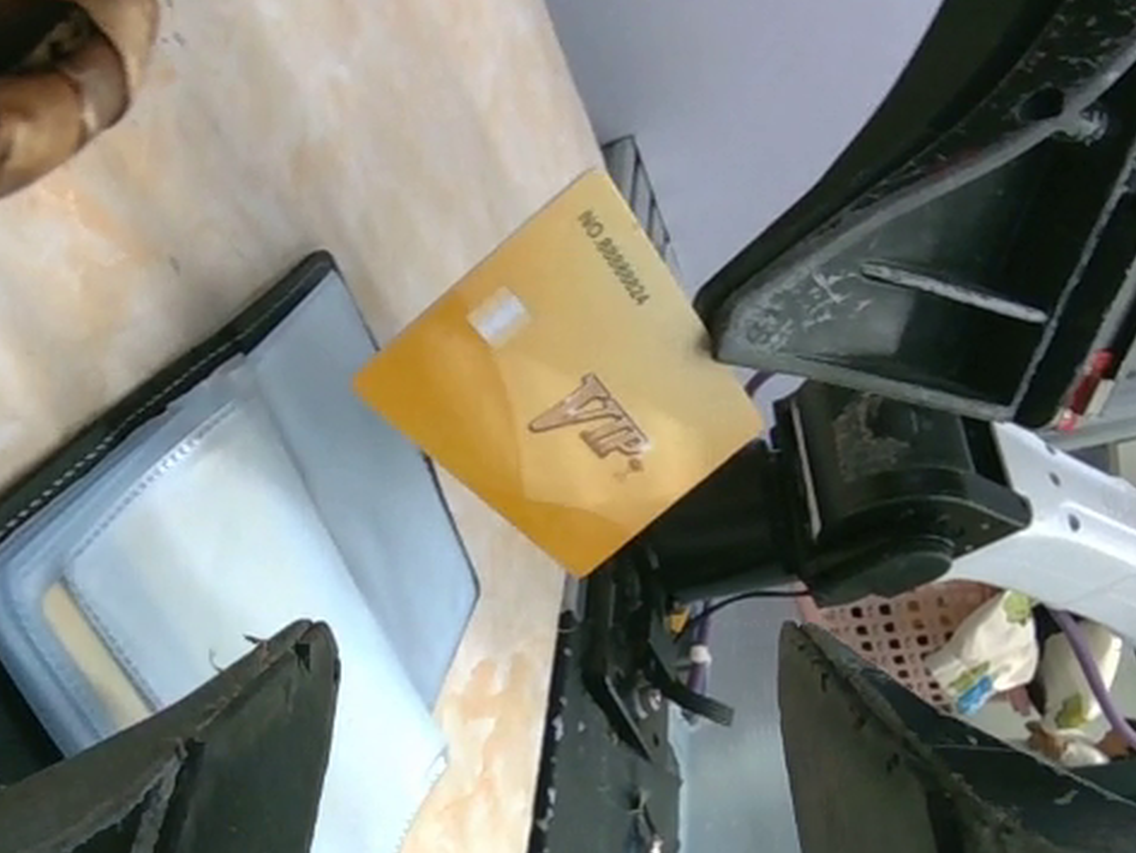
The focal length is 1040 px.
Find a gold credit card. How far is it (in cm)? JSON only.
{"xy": [553, 385], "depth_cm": 18.9}
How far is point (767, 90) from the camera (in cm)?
63.3
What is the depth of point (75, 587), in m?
0.148
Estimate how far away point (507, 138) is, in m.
0.421
